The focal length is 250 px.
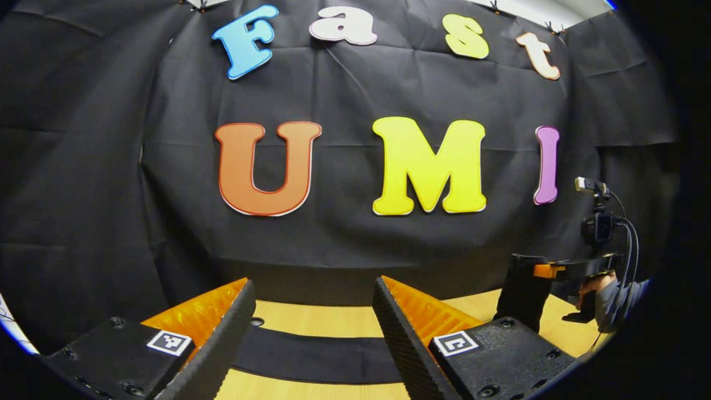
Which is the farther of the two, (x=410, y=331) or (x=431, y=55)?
(x=431, y=55)

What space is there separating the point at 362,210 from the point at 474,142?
15.19 inches

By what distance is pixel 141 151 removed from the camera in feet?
1.65

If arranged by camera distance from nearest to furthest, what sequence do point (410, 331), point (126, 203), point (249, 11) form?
point (410, 331), point (126, 203), point (249, 11)

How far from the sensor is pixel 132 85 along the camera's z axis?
0.41 metres

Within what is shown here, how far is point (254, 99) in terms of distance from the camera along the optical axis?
60.3 centimetres

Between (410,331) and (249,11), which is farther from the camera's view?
(249,11)

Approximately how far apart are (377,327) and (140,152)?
2.865 feet

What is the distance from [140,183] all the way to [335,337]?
0.72 m

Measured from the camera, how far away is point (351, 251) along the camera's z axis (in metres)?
0.62

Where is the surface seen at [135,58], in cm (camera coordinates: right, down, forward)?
(-65.8, -48.5, 38.1)

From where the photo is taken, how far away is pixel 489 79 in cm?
62.1

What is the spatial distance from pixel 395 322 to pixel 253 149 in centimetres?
62.1

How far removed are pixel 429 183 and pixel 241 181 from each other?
50.0 cm

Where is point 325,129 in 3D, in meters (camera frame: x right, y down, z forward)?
(-0.077, -0.213, 0.618)

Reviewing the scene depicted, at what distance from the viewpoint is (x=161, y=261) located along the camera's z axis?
1.801ft

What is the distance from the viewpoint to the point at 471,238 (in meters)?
0.63

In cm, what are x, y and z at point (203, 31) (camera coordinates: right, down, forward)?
(-54.1, -71.0, 56.0)

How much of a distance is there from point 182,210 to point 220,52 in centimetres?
61.2

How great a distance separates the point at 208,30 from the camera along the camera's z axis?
1.861 feet

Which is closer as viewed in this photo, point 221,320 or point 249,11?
point 221,320

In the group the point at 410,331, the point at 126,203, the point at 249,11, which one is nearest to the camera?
the point at 410,331

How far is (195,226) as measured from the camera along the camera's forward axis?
0.58m
